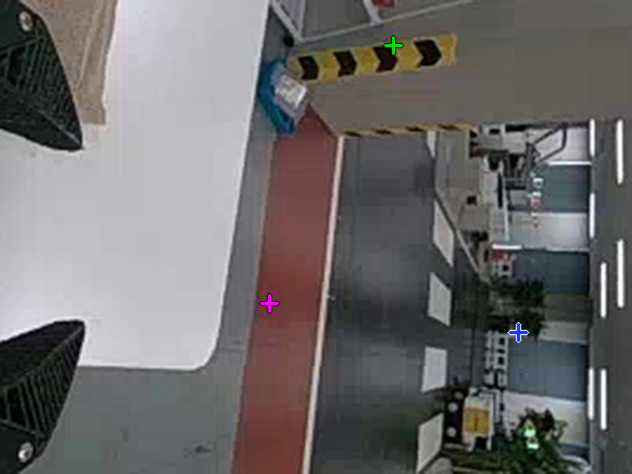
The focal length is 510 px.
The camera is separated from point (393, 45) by 233 cm.
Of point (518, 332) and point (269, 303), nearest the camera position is point (269, 303).
